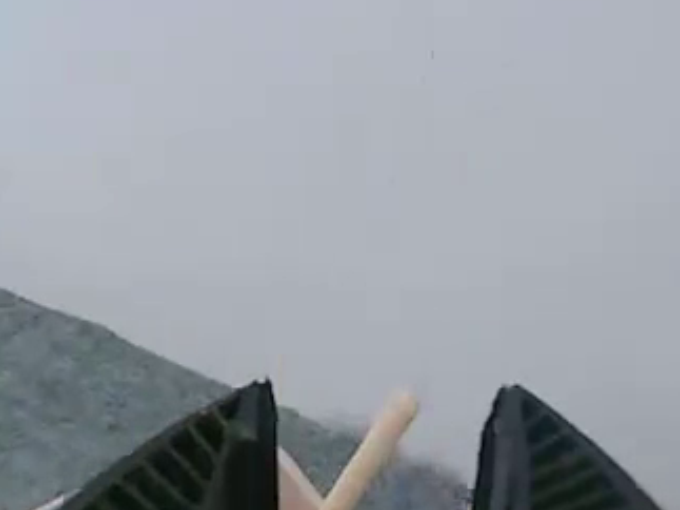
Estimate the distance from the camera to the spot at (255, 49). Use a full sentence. From where the picture was taken, the spot at (255, 49) is about 34.6 cm away.
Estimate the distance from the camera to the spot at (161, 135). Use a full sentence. From where the picture was taken, the spot at (161, 135) is about 38.4 cm away.
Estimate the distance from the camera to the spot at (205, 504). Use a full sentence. From where the picture was taken, the spot at (205, 504) is about 10.2 cm away.
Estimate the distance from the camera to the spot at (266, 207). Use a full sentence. From where the picture was taken, the spot at (266, 207) is about 38.3 cm away.
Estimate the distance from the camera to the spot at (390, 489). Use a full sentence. From where the picture was taken, the spot at (390, 489) is about 40.3 cm away.
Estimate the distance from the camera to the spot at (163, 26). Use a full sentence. From where the picture was taken, the spot at (163, 26) is about 35.5 cm away.
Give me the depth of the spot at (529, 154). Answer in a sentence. The distance from the camera to the spot at (529, 154) comes out to 32.5 cm.
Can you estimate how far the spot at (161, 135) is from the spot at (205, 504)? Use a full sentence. The segment joining the spot at (205, 504) and the spot at (161, 135) has a length of 29.8 cm.
